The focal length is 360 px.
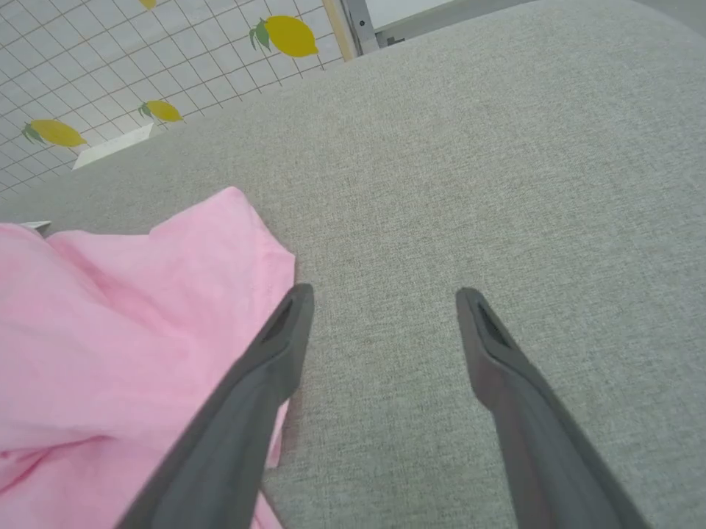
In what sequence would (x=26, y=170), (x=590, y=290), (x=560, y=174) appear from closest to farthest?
(x=590, y=290) → (x=560, y=174) → (x=26, y=170)

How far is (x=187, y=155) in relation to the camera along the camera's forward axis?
0.928ft

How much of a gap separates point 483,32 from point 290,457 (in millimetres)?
297

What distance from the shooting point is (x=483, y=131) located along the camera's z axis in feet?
0.67

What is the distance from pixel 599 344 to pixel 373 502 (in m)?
0.10

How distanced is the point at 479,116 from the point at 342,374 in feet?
0.55

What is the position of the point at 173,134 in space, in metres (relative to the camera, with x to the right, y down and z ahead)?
(-0.152, -0.111, 0.314)

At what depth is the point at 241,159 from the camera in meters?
0.26

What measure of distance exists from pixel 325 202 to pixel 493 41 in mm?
172

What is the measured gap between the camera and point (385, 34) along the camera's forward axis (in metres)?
0.79

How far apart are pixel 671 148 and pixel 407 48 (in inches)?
7.55

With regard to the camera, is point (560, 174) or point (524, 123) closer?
point (560, 174)

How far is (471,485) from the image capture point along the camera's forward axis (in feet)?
0.41

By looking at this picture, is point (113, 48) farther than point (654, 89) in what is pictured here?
Yes

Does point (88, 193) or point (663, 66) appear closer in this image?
point (663, 66)

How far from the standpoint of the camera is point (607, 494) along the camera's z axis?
51mm

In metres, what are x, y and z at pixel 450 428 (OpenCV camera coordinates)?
(0.036, 0.061, 0.133)

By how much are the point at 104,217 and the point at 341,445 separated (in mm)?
240

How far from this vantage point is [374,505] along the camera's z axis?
0.422 ft

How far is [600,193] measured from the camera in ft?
0.54

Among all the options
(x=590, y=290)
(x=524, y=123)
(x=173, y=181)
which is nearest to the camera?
(x=590, y=290)

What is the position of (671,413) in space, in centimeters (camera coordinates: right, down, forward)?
(11.0, 5.1, 11.7)

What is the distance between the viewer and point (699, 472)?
107 mm
